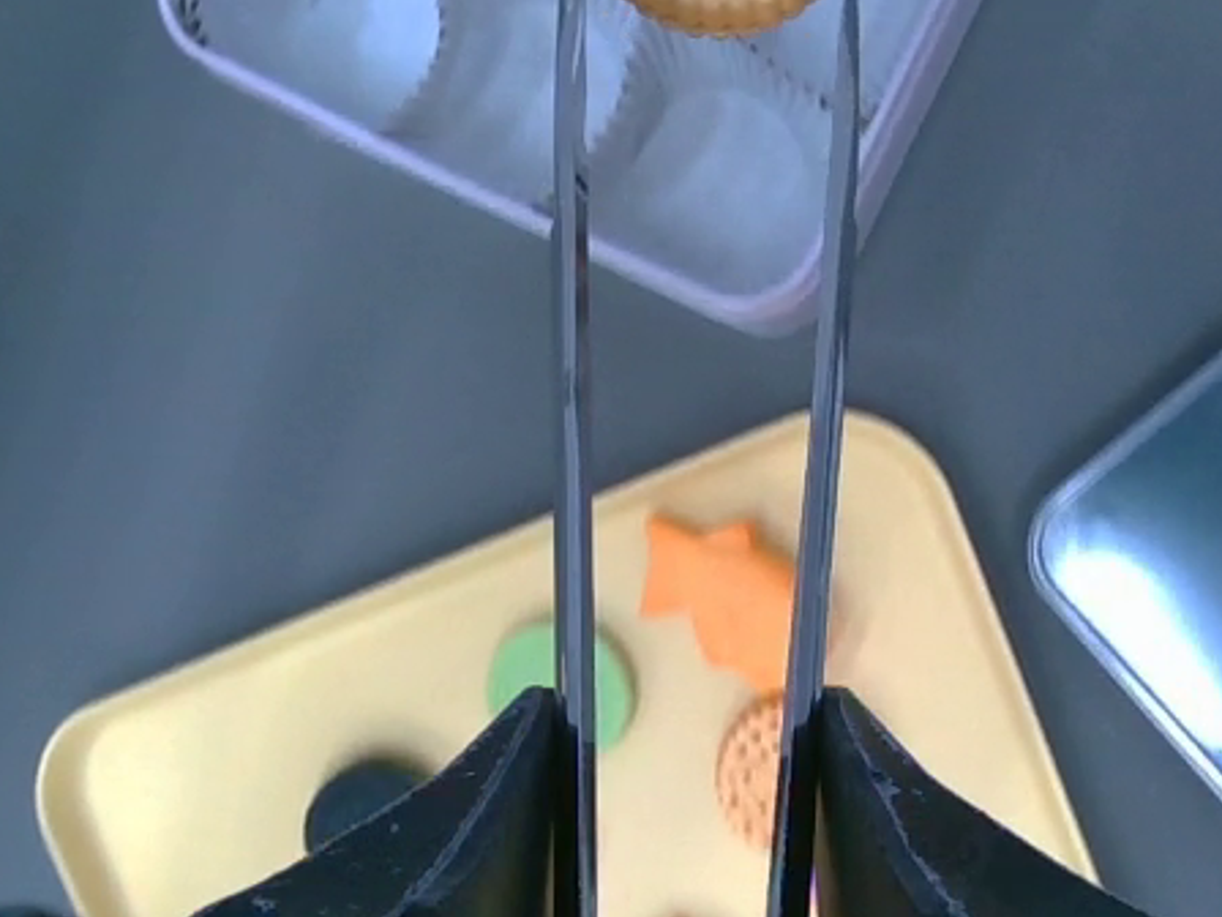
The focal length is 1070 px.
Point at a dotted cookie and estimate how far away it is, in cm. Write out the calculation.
Position in the image: (756, 735)
Opposite edges: (742, 837), (751, 704)
Apparent size = √((751 − 742)² + (837 − 704)²) = 133 px
Real size ≈ 3.9 cm
Depth = focal length × real size ÷ apparent size = 1070 × 3.9 ÷ 133 = 31.4 cm
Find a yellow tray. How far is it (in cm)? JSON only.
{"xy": [175, 787], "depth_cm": 34.7}
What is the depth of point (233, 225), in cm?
32.5
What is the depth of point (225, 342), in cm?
32.9
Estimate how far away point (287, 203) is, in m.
0.321
